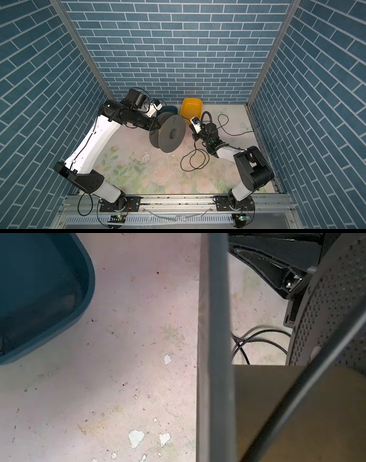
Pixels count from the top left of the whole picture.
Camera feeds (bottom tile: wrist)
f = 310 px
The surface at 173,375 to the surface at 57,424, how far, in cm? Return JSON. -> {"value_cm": 15}
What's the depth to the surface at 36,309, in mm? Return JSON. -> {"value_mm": 379}
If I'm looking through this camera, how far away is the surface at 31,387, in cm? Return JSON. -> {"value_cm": 37}
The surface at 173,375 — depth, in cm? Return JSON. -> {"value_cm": 41}
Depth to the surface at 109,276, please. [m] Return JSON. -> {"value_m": 0.41}
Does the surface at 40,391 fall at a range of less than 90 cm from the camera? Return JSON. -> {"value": true}
